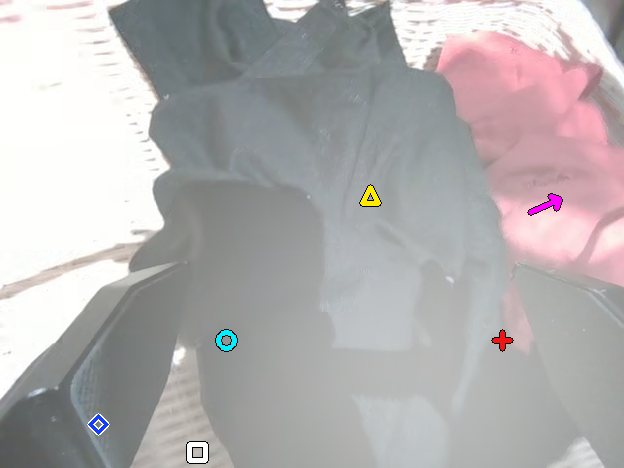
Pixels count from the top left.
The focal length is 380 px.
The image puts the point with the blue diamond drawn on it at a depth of 7 centimetres.
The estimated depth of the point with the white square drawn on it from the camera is 16 centimetres.
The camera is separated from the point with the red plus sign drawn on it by 18 centimetres.
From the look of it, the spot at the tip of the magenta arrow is 19 centimetres from the camera.
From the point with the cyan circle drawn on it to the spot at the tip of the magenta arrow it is 17 centimetres.
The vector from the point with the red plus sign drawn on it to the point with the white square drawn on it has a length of 15 centimetres.
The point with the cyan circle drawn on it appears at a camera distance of 14 centimetres.
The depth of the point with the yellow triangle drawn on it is 17 centimetres.
